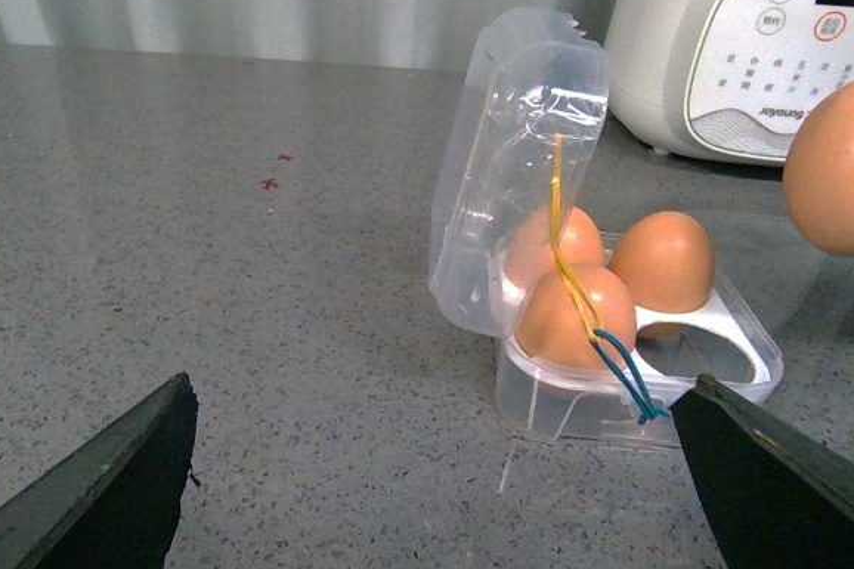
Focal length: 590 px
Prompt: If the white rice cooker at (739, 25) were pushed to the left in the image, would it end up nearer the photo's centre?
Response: yes

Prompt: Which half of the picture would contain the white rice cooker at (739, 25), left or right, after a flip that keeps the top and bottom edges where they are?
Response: left

